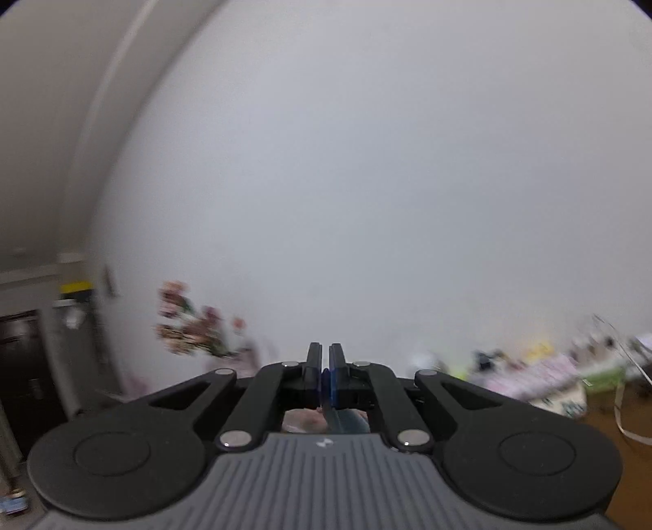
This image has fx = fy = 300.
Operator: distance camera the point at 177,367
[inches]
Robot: The camera is 61.4 inches from the point at 177,367.
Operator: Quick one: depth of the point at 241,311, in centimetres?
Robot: Maybe 110.4 centimetres.
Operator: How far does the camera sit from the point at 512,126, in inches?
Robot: The depth is 20.2 inches.
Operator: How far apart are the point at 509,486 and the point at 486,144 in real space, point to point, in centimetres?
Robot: Best guess: 69.3 centimetres.
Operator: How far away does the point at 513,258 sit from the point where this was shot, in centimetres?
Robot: The depth is 57.1 centimetres.
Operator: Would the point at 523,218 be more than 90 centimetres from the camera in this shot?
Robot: nope
